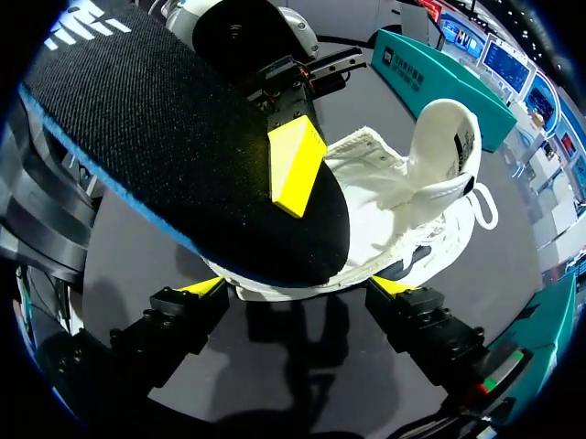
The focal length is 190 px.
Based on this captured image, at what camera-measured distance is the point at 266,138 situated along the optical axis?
0.264ft

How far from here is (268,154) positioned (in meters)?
0.079

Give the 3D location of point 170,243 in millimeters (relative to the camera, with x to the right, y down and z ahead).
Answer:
(-151, 40, 194)

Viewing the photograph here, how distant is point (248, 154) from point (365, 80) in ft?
1.611

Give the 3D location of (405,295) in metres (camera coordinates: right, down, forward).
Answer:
(0.047, 0.037, 0.069)

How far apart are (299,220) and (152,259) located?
0.211 m

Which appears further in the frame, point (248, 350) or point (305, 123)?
point (248, 350)

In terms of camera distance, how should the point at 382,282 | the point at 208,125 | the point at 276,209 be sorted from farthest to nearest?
the point at 382,282, the point at 276,209, the point at 208,125

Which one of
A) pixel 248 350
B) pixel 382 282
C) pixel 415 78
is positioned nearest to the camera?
pixel 382 282

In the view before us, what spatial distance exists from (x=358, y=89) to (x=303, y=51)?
0.334 m

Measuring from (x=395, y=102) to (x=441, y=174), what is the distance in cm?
35.5

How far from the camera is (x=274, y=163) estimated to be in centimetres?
7.6

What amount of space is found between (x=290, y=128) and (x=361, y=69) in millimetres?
542

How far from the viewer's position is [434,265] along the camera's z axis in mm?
145

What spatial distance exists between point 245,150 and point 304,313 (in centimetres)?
15.9

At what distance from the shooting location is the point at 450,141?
0.258 feet

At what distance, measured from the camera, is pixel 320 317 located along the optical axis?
16.6 cm

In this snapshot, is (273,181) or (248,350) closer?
(273,181)

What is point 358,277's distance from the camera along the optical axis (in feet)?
0.310

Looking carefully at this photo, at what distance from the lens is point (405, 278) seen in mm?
146

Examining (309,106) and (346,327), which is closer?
(309,106)

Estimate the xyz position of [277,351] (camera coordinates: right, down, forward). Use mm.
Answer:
(-18, 135, 149)

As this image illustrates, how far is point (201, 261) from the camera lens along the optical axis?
0.188 meters
